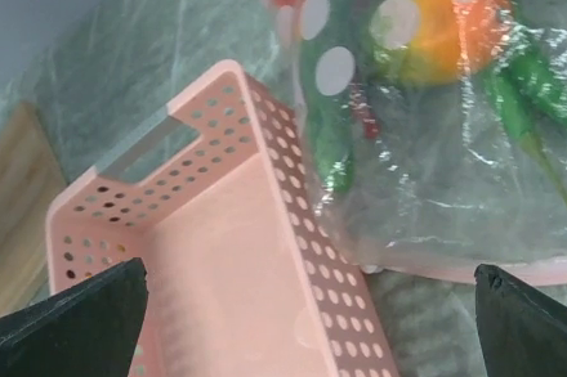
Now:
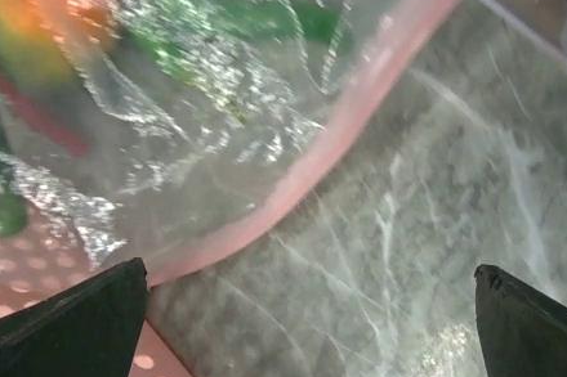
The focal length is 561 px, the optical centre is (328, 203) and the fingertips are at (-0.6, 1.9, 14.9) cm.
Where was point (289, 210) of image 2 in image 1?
[559, 283]
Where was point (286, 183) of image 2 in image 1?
[565, 262]
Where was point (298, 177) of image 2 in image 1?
out of view
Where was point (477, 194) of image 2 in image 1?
out of view
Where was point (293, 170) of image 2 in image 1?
out of view
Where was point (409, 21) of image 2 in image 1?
out of view
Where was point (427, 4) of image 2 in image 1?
out of view
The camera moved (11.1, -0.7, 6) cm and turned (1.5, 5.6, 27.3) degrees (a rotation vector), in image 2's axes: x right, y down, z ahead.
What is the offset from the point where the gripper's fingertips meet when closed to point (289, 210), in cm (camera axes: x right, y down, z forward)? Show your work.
Same point in image 1: (559, 283)
Lens distortion: small
With the camera's turn undone = (559, 283) rotated by (-1.5, -5.6, -27.3) degrees = (513, 196)
Parallax in x = 513 - 289 = 224 px
Pixels from centre = 513 - 328 = 185 px
Depth = (focal length * move right - pixels from centre * move ahead) / parallax = (561 * 11.1 - 185 * 6) / 224 = (6227.1 - 1110) / 224 = 5117.1 / 224 = 22.8 cm
Right of the camera = (x - centre x) * depth / focal length = (289 - 328) * 22.8 / 561 = -1.6 cm
Down from the camera = (y - centre y) * depth / focal length = (210 - 203) * 22.8 / 561 = 0.3 cm
Offset = (right, down, depth) - fingertips = (-1.6, 0.3, 22.8) - (-0.6, 1.9, 14.9) = (-1.0, -1.6, 7.9) cm
Between the fingers? no
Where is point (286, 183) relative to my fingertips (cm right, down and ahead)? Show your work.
Same point in image 1: (565, 262)
Lens distortion: small
With the camera's turn undone = (565, 262) rotated by (-1.5, -5.6, -27.3) degrees = (509, 175)
Parallax in x = 509 - 286 = 223 px
Pixels from centre = 509 - 328 = 181 px
Depth = (focal length * move right - pixels from centre * move ahead) / parallax = (561 * 11.1 - 181 * 6) / 223 = (6227.1 - 1086) / 223 = 5141.1 / 223 = 23.1 cm
Right of the camera = (x - centre x) * depth / focal length = (286 - 328) * 23.1 / 561 = -1.7 cm
Down from the camera = (y - centre y) * depth / focal length = (183 - 203) * 23.1 / 561 = -0.8 cm
Offset = (right, down, depth) - fingertips = (-1.7, -0.8, 23.1) - (-0.6, 1.9, 14.9) = (-1.1, -2.7, 8.2) cm
Between the fingers? no
